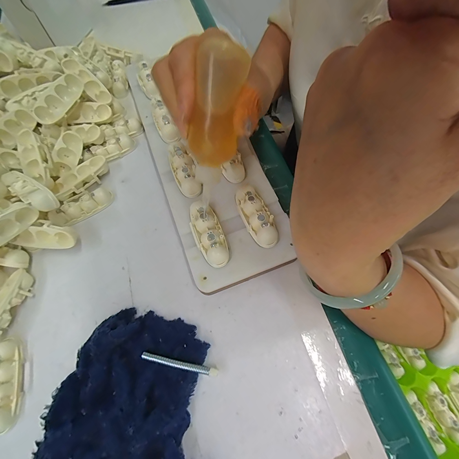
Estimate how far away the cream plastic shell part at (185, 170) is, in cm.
23.4
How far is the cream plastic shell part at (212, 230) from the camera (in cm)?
20.5
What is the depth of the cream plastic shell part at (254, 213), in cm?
21.2
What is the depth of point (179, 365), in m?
0.179
